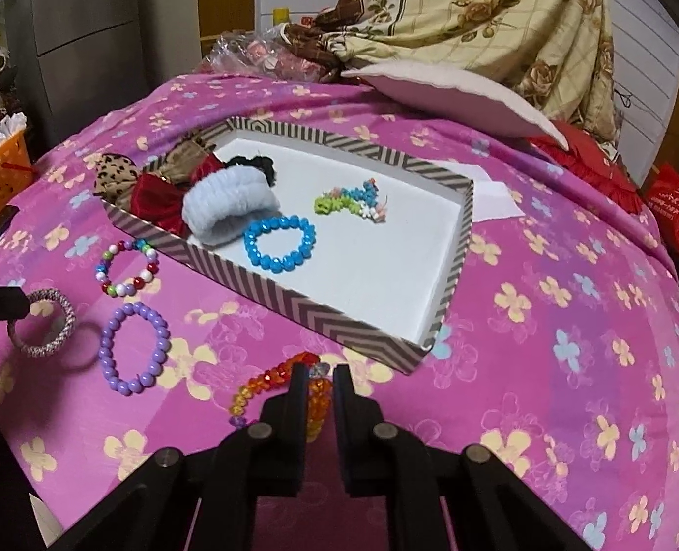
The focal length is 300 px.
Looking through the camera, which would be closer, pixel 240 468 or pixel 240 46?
pixel 240 468

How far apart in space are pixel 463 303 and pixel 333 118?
39.8 centimetres

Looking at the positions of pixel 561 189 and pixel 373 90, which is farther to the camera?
pixel 373 90

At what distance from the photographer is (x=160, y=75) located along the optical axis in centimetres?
126.1

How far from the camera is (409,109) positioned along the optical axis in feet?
1.800

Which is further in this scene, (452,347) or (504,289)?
(504,289)

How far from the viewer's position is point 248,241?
240 millimetres

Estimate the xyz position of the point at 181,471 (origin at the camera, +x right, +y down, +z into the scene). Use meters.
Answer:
(-0.038, 0.048, 0.055)

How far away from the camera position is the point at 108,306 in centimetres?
19.4

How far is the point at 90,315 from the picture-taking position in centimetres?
18.5

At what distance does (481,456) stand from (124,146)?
22.18 inches

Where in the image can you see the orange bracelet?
(275, 387)

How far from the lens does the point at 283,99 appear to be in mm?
493

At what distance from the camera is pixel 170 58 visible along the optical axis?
1.176 m

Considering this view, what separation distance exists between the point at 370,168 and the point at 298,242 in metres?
0.154

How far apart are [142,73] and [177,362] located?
62.79 inches

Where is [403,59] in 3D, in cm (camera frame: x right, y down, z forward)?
(20.3, -64.1, 70.7)

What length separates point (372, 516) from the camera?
125 millimetres
